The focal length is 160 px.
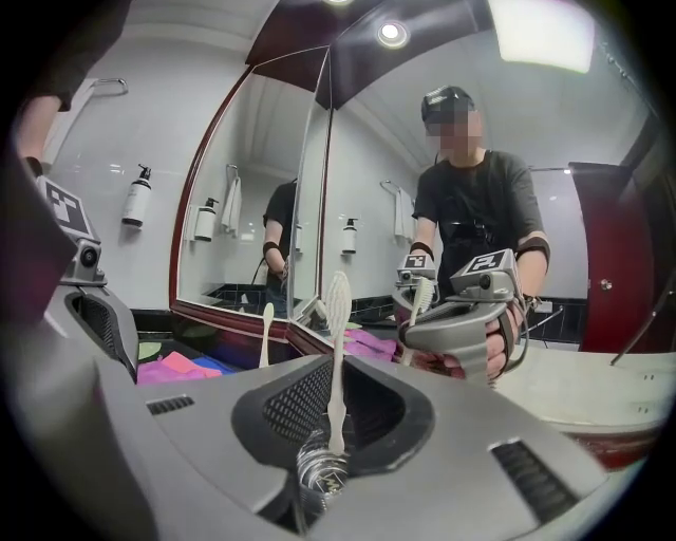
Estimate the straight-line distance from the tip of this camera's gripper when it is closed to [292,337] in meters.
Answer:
0.171

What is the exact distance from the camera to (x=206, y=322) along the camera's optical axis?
0.294 meters

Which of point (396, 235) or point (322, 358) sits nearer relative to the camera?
point (322, 358)

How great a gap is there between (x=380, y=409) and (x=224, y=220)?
1166 mm

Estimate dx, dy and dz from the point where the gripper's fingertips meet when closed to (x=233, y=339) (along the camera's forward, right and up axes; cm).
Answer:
(17.7, -21.6, -8.7)

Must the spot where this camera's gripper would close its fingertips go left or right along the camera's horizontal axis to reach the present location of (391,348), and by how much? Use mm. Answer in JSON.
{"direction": "right", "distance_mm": 159}

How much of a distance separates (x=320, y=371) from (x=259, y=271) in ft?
5.317

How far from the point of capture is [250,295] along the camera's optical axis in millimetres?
1447

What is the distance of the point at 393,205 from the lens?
1.070m

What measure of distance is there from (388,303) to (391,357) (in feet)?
2.304

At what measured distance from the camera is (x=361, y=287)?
33.39 inches

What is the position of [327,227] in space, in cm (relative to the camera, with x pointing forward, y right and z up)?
(67.8, -5.2, 19.9)

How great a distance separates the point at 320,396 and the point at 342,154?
96.3 cm

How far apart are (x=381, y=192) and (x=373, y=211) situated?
196 mm

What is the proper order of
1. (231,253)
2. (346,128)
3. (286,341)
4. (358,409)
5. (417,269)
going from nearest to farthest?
(358,409) < (286,341) < (417,269) < (346,128) < (231,253)

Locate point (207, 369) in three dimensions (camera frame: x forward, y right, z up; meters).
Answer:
(0.213, -0.241, -0.176)

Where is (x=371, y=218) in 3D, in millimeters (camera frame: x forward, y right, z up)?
(890, 184, 321)

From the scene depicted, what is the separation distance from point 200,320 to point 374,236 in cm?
88.0

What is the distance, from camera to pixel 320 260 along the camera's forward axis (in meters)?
0.648

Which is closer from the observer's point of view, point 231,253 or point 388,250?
point 388,250

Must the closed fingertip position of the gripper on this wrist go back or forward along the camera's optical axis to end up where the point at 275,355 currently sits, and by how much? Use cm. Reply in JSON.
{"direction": "forward", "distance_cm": 16.2}

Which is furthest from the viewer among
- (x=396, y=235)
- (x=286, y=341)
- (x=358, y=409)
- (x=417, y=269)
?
(x=396, y=235)

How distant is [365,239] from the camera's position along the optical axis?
859mm

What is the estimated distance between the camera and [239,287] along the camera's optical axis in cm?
138.1

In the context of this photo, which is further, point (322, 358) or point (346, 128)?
point (346, 128)

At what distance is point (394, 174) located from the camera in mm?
1104

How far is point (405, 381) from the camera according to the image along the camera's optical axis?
0.067m
